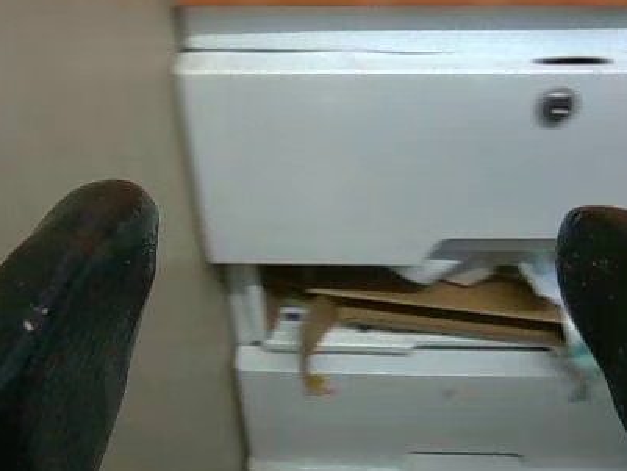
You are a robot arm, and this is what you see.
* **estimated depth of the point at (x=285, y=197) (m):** 0.435
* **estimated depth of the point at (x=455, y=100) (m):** 0.375
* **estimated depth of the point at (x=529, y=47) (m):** 0.369
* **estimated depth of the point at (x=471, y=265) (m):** 0.498
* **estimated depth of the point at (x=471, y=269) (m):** 0.508
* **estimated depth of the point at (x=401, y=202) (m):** 0.431
